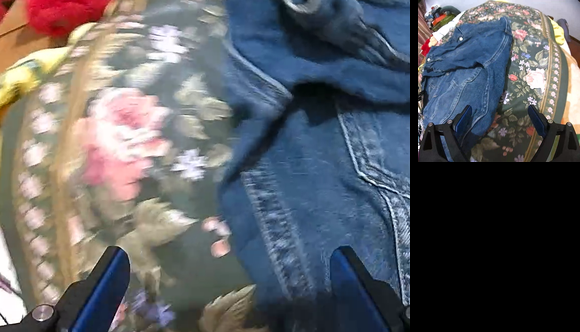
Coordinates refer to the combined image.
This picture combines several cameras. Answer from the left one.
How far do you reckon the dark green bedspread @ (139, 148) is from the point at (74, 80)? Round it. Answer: around 6cm
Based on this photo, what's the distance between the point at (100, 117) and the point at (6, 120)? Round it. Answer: around 7cm
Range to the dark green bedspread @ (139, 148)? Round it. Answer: around 15cm
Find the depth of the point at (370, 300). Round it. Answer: around 7cm
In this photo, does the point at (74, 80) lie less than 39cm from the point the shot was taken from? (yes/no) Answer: yes
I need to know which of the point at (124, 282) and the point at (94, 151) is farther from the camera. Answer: the point at (94, 151)
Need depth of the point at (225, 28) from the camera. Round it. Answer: around 17cm
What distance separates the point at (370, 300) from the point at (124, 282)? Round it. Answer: around 8cm
